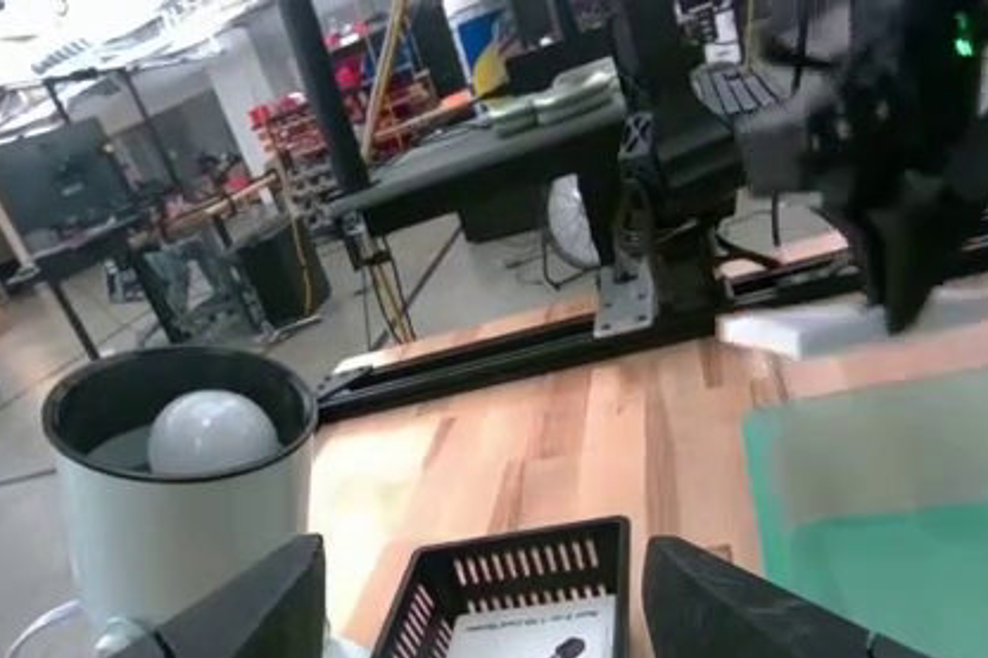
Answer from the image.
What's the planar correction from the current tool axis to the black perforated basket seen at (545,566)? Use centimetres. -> Right 6.0 cm / down 16.0 cm
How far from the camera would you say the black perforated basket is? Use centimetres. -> About 43.1 cm
